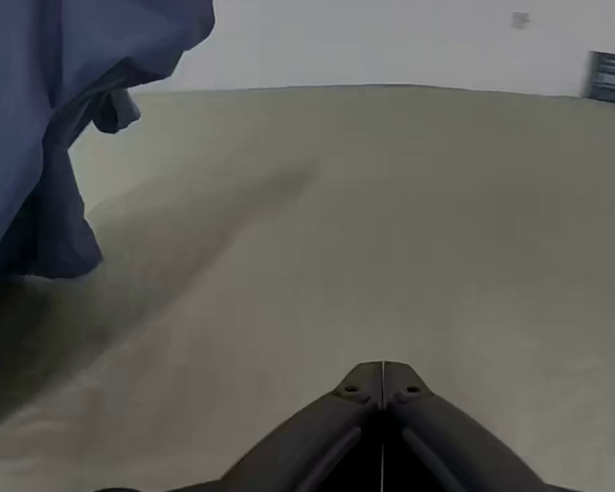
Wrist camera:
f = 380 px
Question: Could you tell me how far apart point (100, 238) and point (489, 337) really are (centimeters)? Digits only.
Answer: 48.2

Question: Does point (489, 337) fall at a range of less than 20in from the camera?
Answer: yes

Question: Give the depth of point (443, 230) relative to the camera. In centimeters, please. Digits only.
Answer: 41.9

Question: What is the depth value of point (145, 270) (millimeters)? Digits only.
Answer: 427

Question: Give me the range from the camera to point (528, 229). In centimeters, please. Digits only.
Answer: 39.7

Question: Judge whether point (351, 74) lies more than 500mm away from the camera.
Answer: yes

